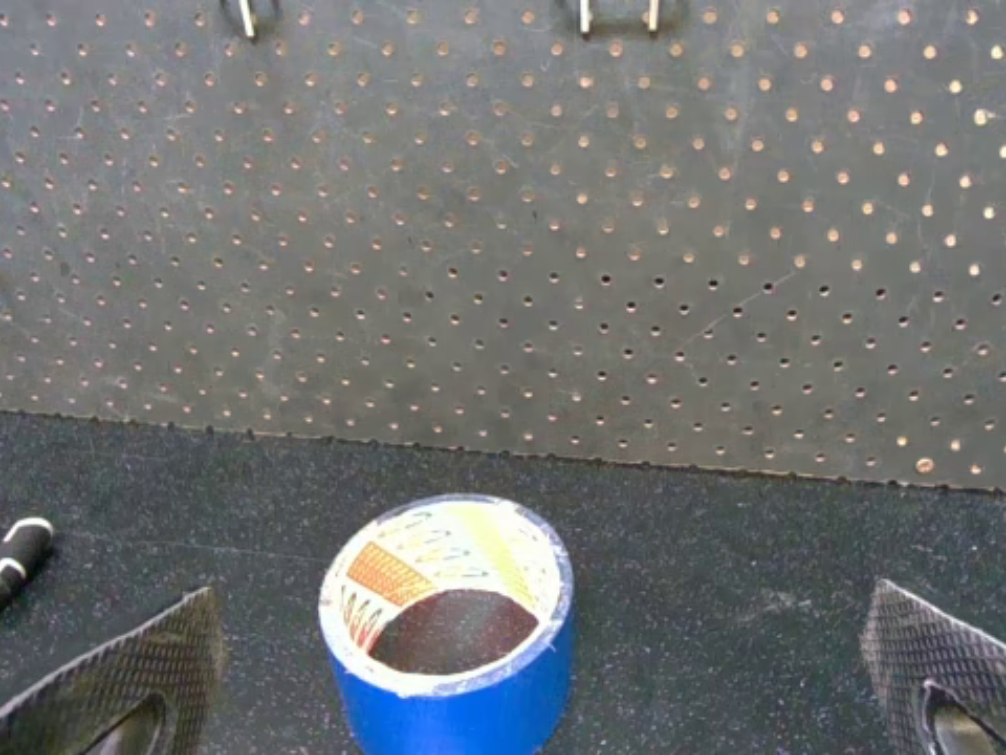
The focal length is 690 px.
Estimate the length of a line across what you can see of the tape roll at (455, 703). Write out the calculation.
Physical size ≈ 8.5 cm
Edge pixels: (319, 623), (575, 623)
Apparent size = 575 − 319 = 256 px
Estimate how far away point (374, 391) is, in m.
0.38
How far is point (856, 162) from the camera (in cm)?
29.3
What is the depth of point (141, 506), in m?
0.35
